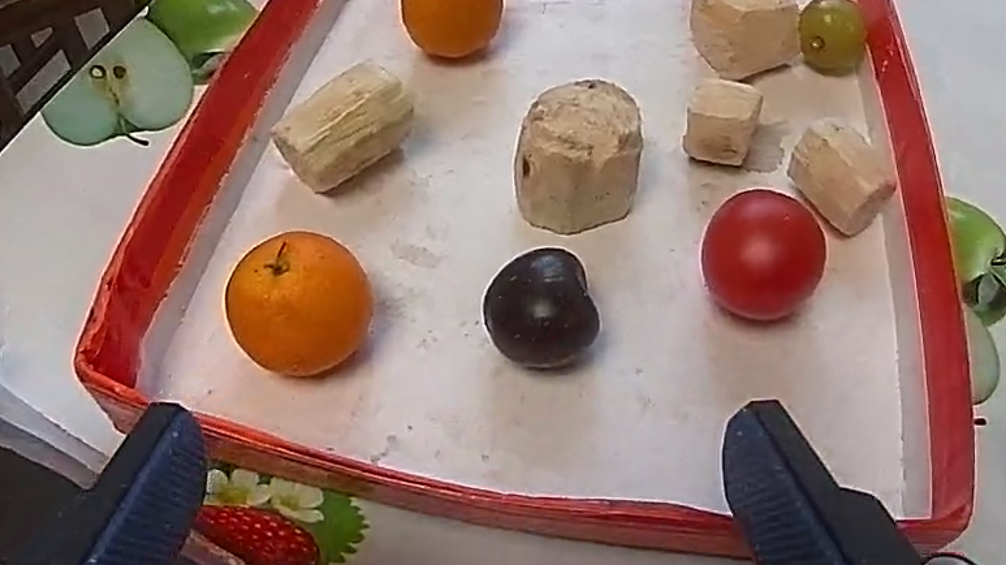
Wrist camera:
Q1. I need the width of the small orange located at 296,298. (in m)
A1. 0.034 m

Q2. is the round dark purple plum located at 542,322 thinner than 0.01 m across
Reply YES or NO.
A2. NO

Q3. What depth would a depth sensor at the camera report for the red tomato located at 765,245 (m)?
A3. 0.180 m

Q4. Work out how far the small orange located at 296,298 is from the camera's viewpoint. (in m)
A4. 0.178 m

